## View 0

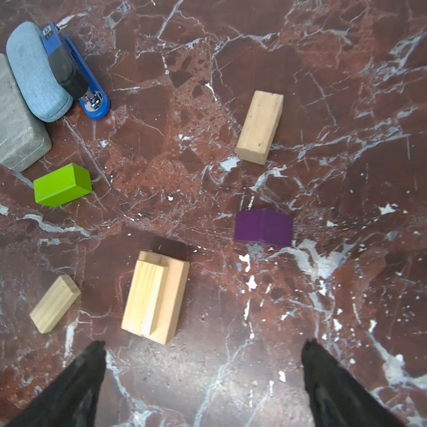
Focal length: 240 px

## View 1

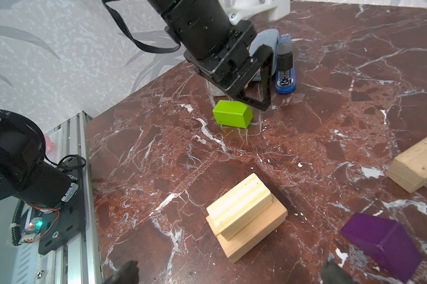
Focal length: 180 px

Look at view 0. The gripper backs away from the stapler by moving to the right.
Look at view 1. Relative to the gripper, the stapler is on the right.
